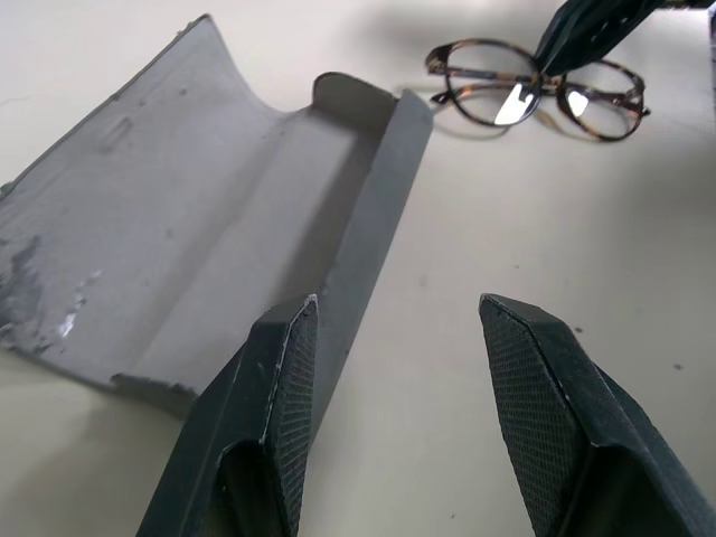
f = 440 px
So how far away from us is point column 403, row 313 in this picture, in centimeters? No need to be exact. Around 17 cm
How far does point column 44, row 460 lie from the point of view of this shot, in centimeters? No need to be exact. Around 13 cm
Depth reading at point column 395, row 342, in centimeters? No need to be exact. Around 16 cm
Point column 228, row 215 or point column 19, row 247: which one is nearer the camera? Point column 19, row 247
Point column 199, row 330 is how far from the camera, in centimeters? No need to be exact. Around 16 cm
How far does the camera sit from point column 53, row 365, in centimeters? No need to be exact. Around 14 cm
